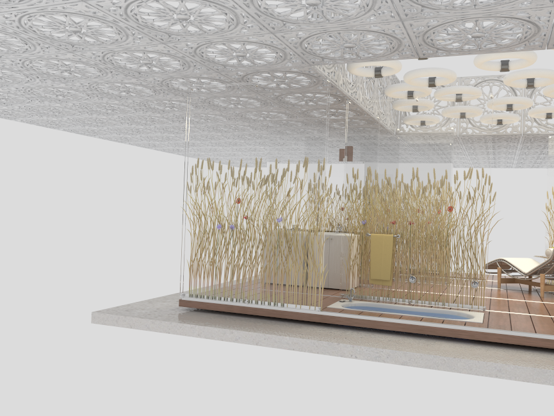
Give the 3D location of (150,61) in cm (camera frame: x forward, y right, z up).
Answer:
(661, -148, 171)

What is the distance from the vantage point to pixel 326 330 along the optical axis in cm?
615

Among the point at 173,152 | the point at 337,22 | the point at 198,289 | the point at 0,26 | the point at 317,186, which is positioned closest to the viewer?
the point at 337,22

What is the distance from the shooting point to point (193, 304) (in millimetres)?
6932

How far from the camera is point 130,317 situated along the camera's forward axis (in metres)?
6.44

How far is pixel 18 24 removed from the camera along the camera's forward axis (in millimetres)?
5372

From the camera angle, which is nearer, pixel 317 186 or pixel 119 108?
pixel 317 186

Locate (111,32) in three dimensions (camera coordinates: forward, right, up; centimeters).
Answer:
(555, -163, 173)

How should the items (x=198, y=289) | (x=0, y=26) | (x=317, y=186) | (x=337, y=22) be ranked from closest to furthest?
1. (x=337, y=22)
2. (x=0, y=26)
3. (x=317, y=186)
4. (x=198, y=289)

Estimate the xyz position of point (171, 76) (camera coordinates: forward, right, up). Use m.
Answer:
(7.30, -1.37, 1.70)

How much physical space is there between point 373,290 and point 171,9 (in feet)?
14.1

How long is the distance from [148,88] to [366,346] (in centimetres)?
485

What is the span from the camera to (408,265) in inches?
285

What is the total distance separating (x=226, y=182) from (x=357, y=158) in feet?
6.04

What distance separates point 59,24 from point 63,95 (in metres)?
3.69

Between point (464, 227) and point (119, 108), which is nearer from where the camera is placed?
point (464, 227)

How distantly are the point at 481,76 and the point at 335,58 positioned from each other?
665cm

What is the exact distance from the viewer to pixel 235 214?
674 cm

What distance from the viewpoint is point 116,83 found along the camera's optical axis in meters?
7.80

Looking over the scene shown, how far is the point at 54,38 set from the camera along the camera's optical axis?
5819 millimetres

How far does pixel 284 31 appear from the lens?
17.6ft

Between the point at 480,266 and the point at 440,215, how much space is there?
0.76 meters

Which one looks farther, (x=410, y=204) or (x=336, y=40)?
(x=410, y=204)
